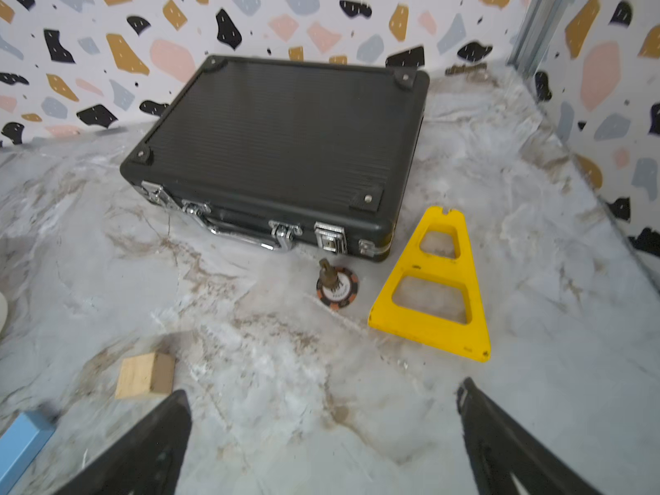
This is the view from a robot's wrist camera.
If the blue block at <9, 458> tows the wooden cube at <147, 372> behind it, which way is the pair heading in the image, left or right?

left

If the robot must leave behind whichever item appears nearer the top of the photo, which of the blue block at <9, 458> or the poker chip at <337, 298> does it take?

the blue block

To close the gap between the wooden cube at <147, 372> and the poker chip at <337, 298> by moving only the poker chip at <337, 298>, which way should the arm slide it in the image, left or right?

left

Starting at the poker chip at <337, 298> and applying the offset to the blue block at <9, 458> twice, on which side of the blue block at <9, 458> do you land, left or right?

left

